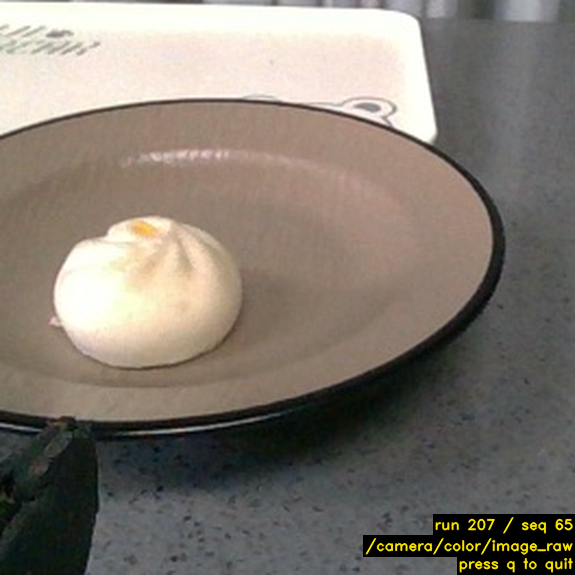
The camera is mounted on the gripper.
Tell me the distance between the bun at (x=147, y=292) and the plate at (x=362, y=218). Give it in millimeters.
110

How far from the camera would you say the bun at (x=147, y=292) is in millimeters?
260

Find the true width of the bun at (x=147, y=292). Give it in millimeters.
59

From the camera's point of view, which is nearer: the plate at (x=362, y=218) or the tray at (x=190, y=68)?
plate

